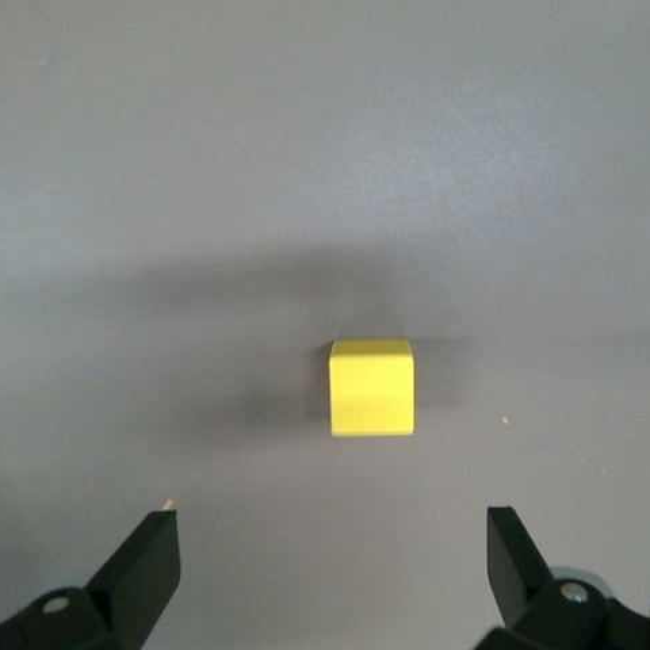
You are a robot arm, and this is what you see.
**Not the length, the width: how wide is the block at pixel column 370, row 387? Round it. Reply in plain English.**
From the image, the width of the block at pixel column 370, row 387 is estimated at 0.05 metres.

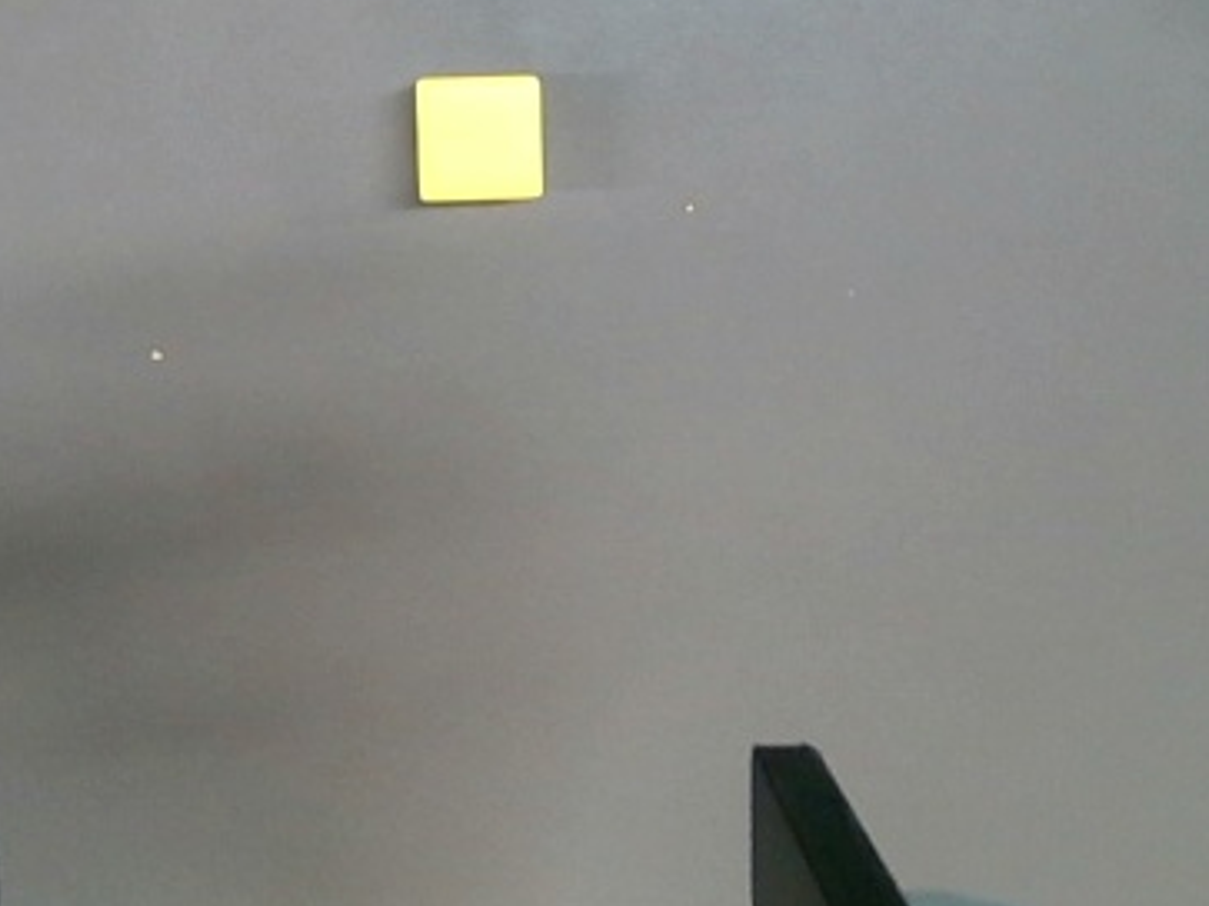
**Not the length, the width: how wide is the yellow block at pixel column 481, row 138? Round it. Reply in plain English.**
From the image, the width of the yellow block at pixel column 481, row 138 is estimated at 0.05 metres.

